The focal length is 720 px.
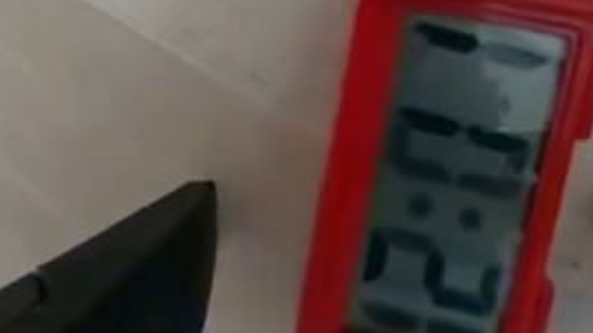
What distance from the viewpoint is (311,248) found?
93mm

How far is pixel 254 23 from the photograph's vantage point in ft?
0.311

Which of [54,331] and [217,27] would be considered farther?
[217,27]

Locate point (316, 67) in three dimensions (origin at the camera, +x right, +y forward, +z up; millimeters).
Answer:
(3, 96, 13)

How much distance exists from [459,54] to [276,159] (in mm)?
30

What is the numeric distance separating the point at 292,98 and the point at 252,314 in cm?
3.2

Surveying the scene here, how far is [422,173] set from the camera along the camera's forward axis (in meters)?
0.089

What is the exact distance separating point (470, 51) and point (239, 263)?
44mm

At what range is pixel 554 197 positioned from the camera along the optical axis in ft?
0.291

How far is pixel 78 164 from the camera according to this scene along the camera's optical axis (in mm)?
102

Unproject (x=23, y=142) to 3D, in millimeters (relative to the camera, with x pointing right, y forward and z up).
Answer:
(-37, 102, 4)

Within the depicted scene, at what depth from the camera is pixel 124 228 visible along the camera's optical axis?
0.090 meters

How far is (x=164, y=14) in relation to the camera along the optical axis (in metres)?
0.095

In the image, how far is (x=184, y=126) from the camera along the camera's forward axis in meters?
0.099

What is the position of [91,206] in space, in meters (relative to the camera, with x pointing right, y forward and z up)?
(-0.028, 0.104, -0.005)

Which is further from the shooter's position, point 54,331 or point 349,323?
point 349,323

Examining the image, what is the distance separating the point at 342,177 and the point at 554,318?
1.56 inches

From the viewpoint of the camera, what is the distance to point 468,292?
93 mm

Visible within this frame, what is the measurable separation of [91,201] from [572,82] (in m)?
0.066

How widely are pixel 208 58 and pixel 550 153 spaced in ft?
0.151
